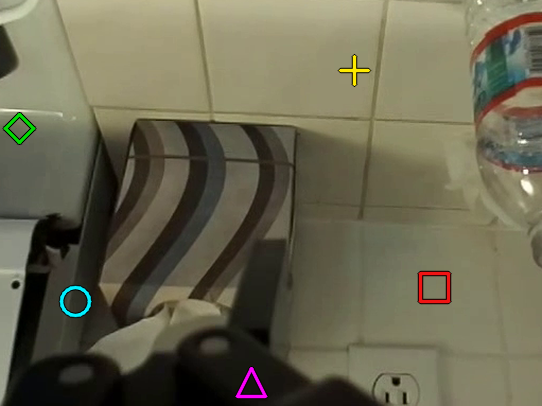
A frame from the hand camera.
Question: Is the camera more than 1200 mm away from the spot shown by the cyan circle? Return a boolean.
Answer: False

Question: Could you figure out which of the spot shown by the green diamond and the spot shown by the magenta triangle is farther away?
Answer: spot shown by the green diamond

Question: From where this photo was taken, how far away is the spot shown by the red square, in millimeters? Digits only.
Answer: 607

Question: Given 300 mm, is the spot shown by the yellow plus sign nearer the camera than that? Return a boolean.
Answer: False

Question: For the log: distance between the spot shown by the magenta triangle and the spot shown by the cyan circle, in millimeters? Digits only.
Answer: 450

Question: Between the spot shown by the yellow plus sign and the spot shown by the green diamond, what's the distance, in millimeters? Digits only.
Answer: 250

